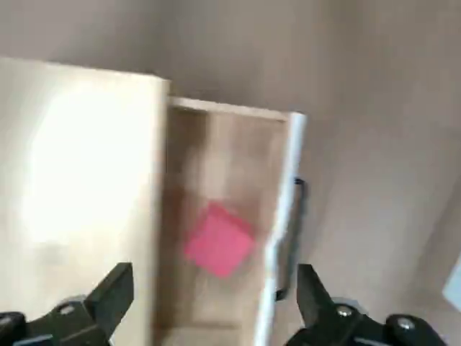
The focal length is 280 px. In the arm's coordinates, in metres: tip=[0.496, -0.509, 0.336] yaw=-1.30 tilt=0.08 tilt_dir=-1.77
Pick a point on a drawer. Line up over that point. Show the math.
Drawer: at (222, 317)
Going straight down, the gripper lands at: (216, 180)
Error right in the picture ≈ 0.008 m
Error up in the picture ≈ -0.239 m
Picture right, in the arm's axes = (cos(yaw), sin(yaw)) = (cos(-1.30), sin(-1.30)) = (0.267, -0.964)
Picture up, in the arm's axes = (-sin(yaw), cos(yaw)) = (0.964, 0.267)
Move = error right × picture right + error up × picture up = 0.008 × (0.267, -0.964) + (-0.239) × (0.964, 0.267) = (-0.228, -0.072) m
Goal = tip + move = (0.496, -0.509) + (-0.228, -0.072) = (0.268, -0.581) m
Length of the move = √((-0.228)² + (-0.072)²) = 0.239 m
Lined up already (within 0.02 m)? 0.239 ≥ 0.02, so no
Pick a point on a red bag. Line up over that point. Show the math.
Red bag: at (220, 238)
Going straight down, the gripper lands at: (216, 180)
Error right in the picture ≈ 0.004 m
Error up in the picture ≈ -0.050 m
Picture right, in the arm's axes = (cos(yaw), sin(yaw)) = (cos(-1.30), sin(-1.30)) = (0.267, -0.964)
Picture up, in the arm's axes = (-sin(yaw), cos(yaw)) = (0.964, 0.267)
Move = error right × picture right + error up × picture up = 0.004 × (0.267, -0.964) + (-0.050) × (0.964, 0.267) = (-0.047, -0.017) m
Goal = tip + move = (0.496, -0.509) + (-0.047, -0.017) = (0.449, -0.526) m
Length of the move = √((-0.047)² + (-0.017)²) = 0.050 m
Lined up already (within 0.02 m)? 0.050 ≥ 0.02, so no
